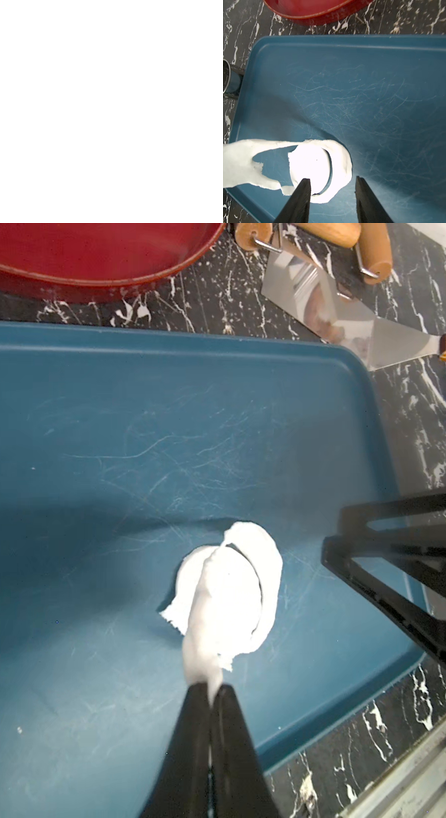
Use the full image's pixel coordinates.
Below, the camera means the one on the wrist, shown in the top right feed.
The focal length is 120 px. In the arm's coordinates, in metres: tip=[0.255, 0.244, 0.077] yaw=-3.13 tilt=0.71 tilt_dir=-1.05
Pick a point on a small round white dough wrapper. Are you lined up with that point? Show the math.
Small round white dough wrapper: pixel (309, 164)
Going straight down, the gripper lands at: (352, 166)
Offset right in the image ≈ -0.059 m
Offset up in the image ≈ -0.002 m
Image right, in the arm's axes = (cos(yaw), sin(yaw)) = (cos(-3.13), sin(-3.13)) = (-1.000, -0.012)
Image up, in the arm's axes = (-sin(yaw), cos(yaw)) = (0.012, -1.000)
Move = offset right · image right + offset up · image up = -0.059 · (-1.000, -0.012) + (-0.002) · (0.012, -1.000) = (0.059, 0.003) m
New position = tip + move = (0.255, 0.244) + (0.059, 0.003) = (0.314, 0.247) m
Distance to move = √(0.059² + 0.003²) = 0.059 m
Lined up (within 0.02 m)? 0.059 ≥ 0.02, so no
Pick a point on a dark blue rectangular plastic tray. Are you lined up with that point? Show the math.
Dark blue rectangular plastic tray: pixel (391, 87)
Going straight down, the gripper lands at: (352, 166)
Offset right in the image ≈ 0.046 m
Offset up in the image ≈ 0.084 m
Image right, in the arm's axes = (cos(yaw), sin(yaw)) = (cos(-3.13), sin(-3.13)) = (-1.000, -0.012)
Image up, in the arm's axes = (-sin(yaw), cos(yaw)) = (0.012, -1.000)
Move = offset right · image right + offset up · image up = 0.046 · (-1.000, -0.012) + 0.084 · (0.012, -1.000) = (-0.045, -0.085) m
New position = tip + move = (0.255, 0.244) + (-0.045, -0.085) = (0.210, 0.159) m
Distance to move = √((-0.045)² + (-0.085)²) = 0.096 m
Lined up (within 0.02 m)? 0.096 ≥ 0.02, so no
